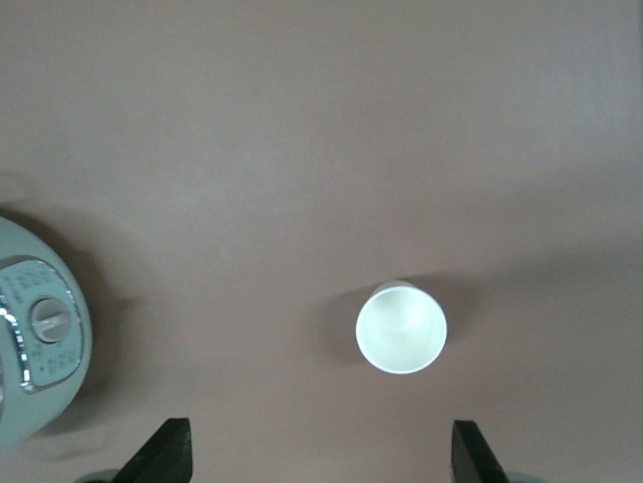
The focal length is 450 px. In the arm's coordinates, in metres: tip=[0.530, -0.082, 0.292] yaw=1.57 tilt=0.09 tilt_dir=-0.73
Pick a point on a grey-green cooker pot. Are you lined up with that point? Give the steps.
Grey-green cooker pot: at (25, 340)
Going straight down, the gripper lands at: (355, 292)
Offset right in the image ≈ -0.272 m
Offset up in the image ≈ -0.016 m
Image right, in the arm's axes = (cos(yaw), sin(yaw)) = (cos(1.57), sin(1.57)) = (0.001, 1.000)
Image up, in the arm's axes = (-sin(yaw), cos(yaw)) = (-1.000, 0.001)
Move = offset right · image right + offset up · image up = -0.272 · (0.001, 1.000) + (-0.016) · (-1.000, 0.001) = (0.016, -0.272) m
Target = tip + move = (0.530, -0.082) + (0.016, -0.272) = (0.546, -0.354) m
Distance to move = √(0.016² + (-0.272)²) = 0.272 m
Lined up (within 0.02 m)? 0.272 ≥ 0.02, so no
